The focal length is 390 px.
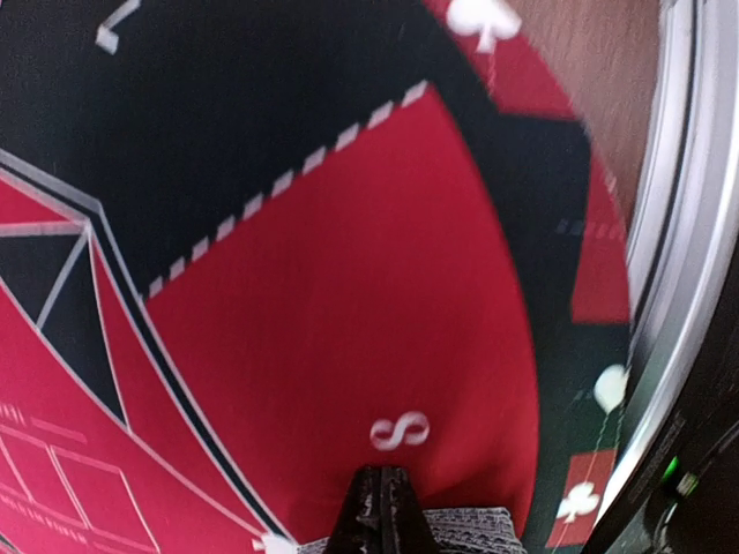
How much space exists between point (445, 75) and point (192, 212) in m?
0.057

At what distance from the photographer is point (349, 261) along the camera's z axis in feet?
0.251

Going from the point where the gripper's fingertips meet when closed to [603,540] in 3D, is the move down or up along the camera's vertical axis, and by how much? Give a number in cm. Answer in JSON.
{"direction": "down", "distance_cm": 3.3}

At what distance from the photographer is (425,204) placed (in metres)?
0.073

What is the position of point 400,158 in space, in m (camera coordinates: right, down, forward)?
(0.005, -0.022, 0.071)

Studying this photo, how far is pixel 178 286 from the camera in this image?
7.9 centimetres

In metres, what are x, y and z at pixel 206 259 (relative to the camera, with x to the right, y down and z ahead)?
(-0.036, -0.003, 0.077)

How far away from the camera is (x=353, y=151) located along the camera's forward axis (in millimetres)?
71

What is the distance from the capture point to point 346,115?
0.227 ft

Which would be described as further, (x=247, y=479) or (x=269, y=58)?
(x=247, y=479)

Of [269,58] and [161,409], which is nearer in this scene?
[269,58]

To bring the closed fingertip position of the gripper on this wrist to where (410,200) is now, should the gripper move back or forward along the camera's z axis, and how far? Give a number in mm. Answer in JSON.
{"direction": "back", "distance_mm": 19}

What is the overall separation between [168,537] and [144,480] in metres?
0.030

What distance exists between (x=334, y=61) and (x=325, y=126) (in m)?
0.013

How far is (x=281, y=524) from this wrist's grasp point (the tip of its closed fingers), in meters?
0.036

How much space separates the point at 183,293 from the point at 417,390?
2.21 inches

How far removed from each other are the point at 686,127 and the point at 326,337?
0.377 ft

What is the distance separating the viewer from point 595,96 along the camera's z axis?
0.068 meters

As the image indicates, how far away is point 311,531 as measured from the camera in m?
0.099

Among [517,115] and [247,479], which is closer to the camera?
[517,115]

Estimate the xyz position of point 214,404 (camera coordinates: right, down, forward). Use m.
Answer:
(-0.039, 0.032, 0.087)

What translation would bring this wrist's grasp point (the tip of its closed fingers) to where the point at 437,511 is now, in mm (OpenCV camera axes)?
(16, 11, 2)

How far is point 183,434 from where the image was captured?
0.090 meters

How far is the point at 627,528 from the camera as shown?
92mm
